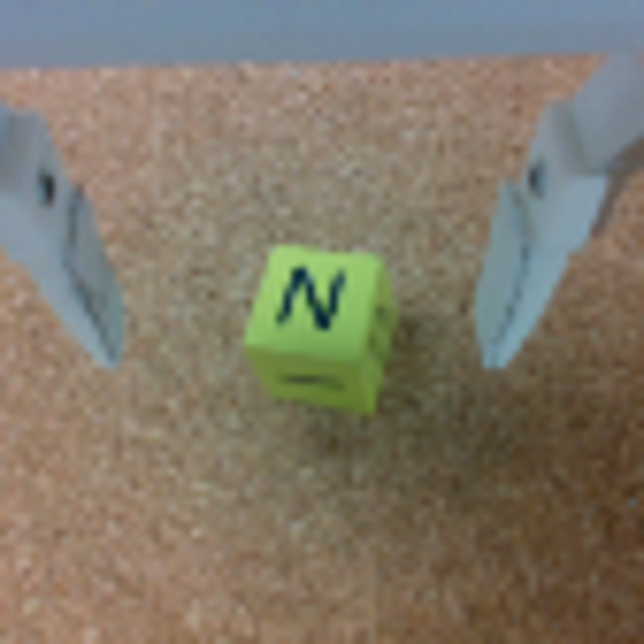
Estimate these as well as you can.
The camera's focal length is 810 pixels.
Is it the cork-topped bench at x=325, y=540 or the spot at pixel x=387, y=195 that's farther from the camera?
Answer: The spot at pixel x=387, y=195.
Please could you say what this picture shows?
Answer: It shows a lime-yellow block marked with the letter N on a tan, speckled surface, between the open fingers of a gripper.
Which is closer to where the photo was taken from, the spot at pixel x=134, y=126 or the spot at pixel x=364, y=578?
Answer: The spot at pixel x=364, y=578.
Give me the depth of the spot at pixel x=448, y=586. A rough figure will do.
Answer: 22 cm.
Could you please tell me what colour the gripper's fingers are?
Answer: Light grey.
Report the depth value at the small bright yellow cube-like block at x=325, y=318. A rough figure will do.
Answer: 23 cm.
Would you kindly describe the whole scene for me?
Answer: A small yellow-green cube with a dark letter N on its top face sits on a speckled brown, cork-like surface. Two pale gripper fingers reach in from the left and right, open on either side of the cube. A plain blue-grey band runs along the top edge of the view.
